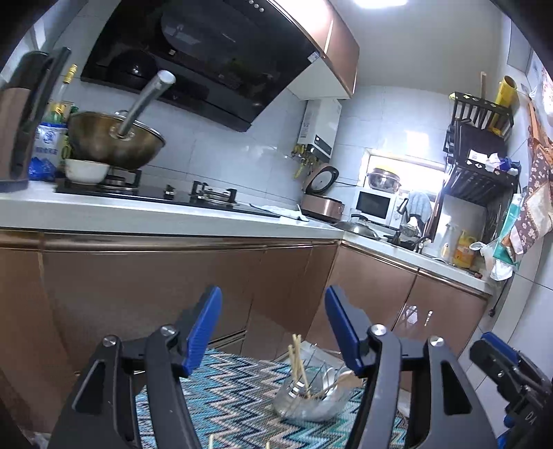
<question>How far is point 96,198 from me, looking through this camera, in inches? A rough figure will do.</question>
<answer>approx. 11 in</answer>
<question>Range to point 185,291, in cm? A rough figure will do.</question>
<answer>approx. 44 cm</answer>
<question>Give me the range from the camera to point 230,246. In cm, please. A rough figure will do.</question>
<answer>approx. 51 cm</answer>
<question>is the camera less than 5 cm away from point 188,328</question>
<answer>no</answer>
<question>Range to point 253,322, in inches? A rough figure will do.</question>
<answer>approx. 28 in</answer>
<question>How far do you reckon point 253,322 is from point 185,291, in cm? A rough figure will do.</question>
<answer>approx. 34 cm</answer>
